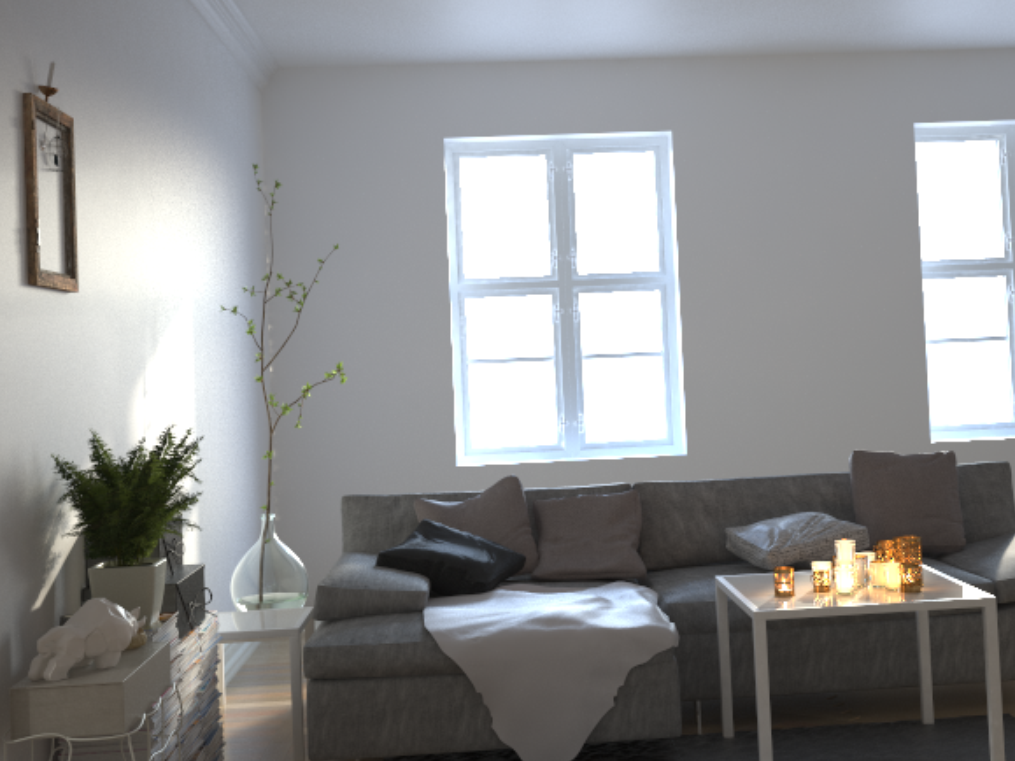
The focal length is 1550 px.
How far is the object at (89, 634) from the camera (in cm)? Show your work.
Opposite edges: (31, 681), (124, 608)
Real size: about 26.0 cm
Size in the image = sqrt((124 - 31)^2 + (681 - 608)^2) = 118 px
Distance from the camera = focal length * real size / size in the image = 1550 * 26.0 / 118 = 341.5 cm
